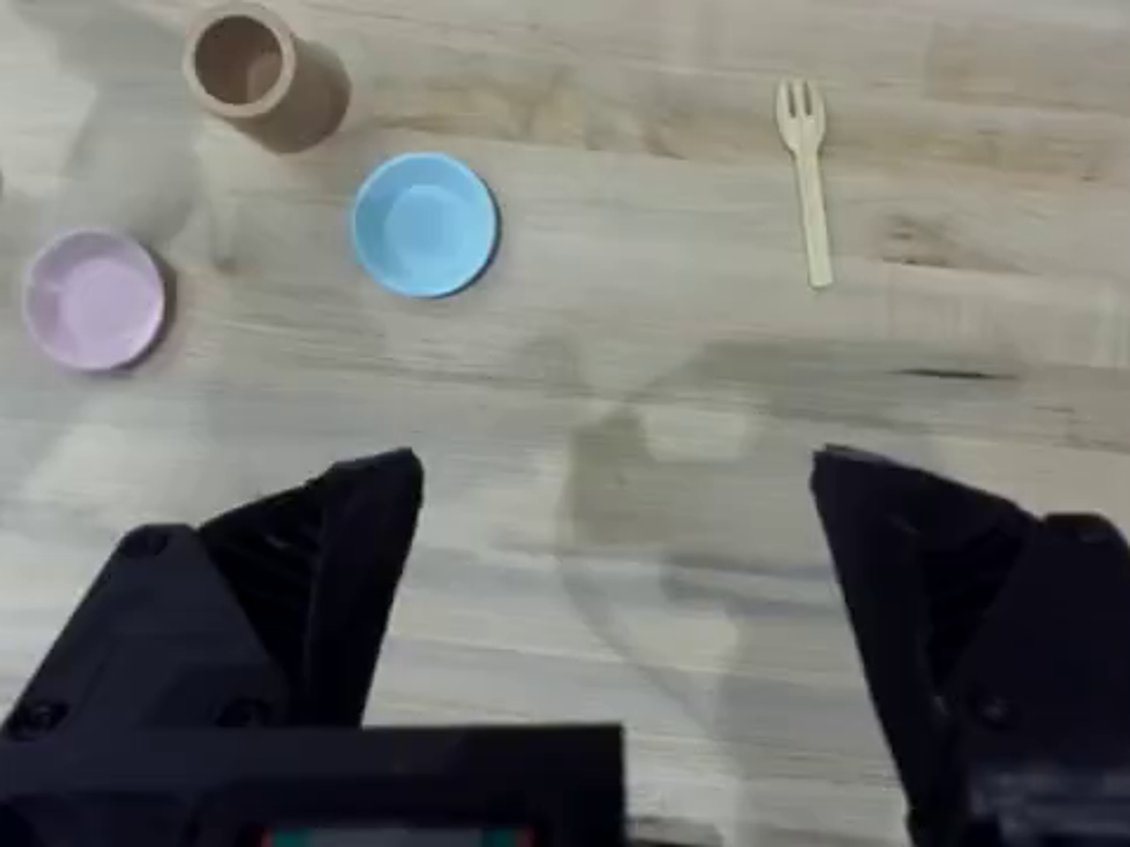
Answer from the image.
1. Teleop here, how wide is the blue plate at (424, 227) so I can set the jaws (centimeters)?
8.0
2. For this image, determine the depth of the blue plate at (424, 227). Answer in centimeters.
47.7
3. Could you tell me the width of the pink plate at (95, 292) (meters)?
0.077
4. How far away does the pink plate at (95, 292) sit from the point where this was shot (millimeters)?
479
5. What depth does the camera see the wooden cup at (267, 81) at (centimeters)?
46.3
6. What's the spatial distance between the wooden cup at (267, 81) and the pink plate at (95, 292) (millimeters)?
152
